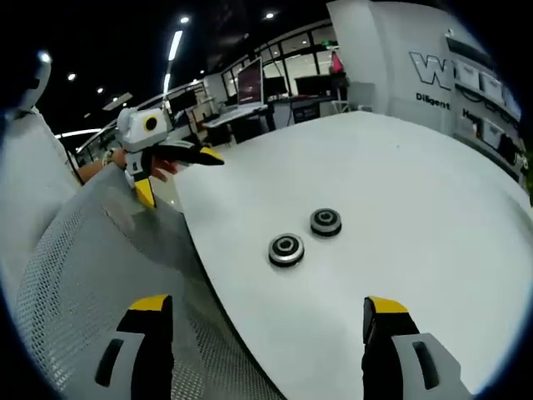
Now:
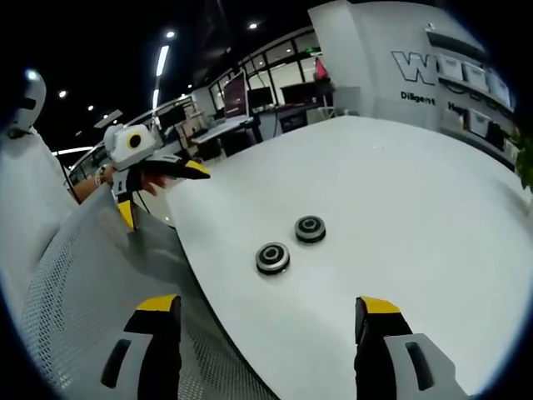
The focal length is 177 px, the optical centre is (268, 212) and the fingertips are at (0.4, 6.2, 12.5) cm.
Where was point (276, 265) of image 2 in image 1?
[290, 257]
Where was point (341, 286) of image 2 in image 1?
[354, 282]
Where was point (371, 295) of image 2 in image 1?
[380, 295]
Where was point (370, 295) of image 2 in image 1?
[378, 295]
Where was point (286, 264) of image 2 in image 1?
[300, 257]
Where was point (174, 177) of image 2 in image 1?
[186, 162]
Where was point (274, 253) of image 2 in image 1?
[288, 245]
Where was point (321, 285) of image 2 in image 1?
[334, 280]
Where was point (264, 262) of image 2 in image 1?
[277, 253]
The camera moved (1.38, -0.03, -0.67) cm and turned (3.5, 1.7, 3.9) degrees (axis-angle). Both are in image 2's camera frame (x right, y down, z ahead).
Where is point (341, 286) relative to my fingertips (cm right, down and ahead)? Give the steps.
Same point in image 1: (354, 282)
Lens distortion: too large to triangulate
Depth ≈ 17.4 cm
Right of the camera ≈ 8.2 cm
Down from the camera ≈ 8.3 cm
Offset = (right, down, depth) - fingertips = (8.2, 8.3, 17.4) - (0.4, 6.2, 12.5) = (7.8, 2.1, 4.9) cm
Is that point where the fingertips would close? no
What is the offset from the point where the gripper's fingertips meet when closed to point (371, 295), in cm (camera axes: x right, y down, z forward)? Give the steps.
Same point in image 1: (380, 295)
Lens distortion: too large to triangulate
Depth ≈ 15.3 cm
Right of the camera ≈ 11.2 cm
Down from the camera ≈ 9.1 cm
Offset = (right, down, depth) - fingertips = (11.2, 9.1, 15.3) - (0.4, 6.2, 12.5) = (10.8, 2.9, 2.8) cm
Is that point where the fingertips would close? no
